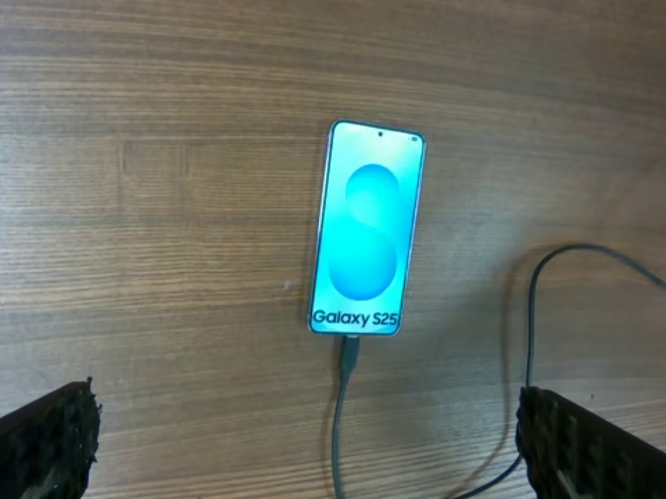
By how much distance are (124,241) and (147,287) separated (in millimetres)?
32

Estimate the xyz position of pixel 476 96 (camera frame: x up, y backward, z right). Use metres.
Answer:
(0.115, -0.340, 0.107)

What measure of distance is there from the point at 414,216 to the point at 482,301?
3.85 inches

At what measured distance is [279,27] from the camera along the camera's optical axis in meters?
0.286

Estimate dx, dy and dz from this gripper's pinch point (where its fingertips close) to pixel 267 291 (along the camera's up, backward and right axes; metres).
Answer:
(0.005, -0.210, -0.040)

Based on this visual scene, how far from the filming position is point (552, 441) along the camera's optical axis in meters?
0.088

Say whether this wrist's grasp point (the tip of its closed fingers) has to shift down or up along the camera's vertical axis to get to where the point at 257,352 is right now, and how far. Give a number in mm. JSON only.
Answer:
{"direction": "down", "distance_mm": 37}

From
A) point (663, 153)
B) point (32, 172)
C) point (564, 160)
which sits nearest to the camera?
point (32, 172)

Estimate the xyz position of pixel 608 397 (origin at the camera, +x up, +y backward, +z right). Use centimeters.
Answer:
(-14.0, -43.1, 26.0)

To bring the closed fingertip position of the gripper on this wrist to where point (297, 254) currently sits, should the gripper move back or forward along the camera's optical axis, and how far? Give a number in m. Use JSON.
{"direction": "forward", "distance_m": 0.214}

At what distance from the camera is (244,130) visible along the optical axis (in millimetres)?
287

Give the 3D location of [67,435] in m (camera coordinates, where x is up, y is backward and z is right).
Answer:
(-0.035, -0.082, -0.050)

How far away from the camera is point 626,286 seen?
418 millimetres

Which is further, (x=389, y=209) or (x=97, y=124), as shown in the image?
(x=389, y=209)

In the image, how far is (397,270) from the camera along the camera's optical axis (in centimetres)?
32.6

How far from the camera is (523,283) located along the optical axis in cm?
37.8

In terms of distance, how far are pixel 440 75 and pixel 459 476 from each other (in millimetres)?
325

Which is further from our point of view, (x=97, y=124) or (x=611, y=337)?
(x=611, y=337)

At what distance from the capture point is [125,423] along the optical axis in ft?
0.934

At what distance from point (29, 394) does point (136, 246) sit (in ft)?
0.361

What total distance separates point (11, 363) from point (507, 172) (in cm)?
36.6

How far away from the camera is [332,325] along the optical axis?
0.316 metres

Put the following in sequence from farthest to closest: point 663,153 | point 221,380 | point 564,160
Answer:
1. point 663,153
2. point 564,160
3. point 221,380

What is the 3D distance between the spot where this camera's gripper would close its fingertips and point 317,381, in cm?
24.0

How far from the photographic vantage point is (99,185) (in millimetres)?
262

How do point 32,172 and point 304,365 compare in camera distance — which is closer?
point 32,172

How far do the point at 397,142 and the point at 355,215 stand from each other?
0.192 feet
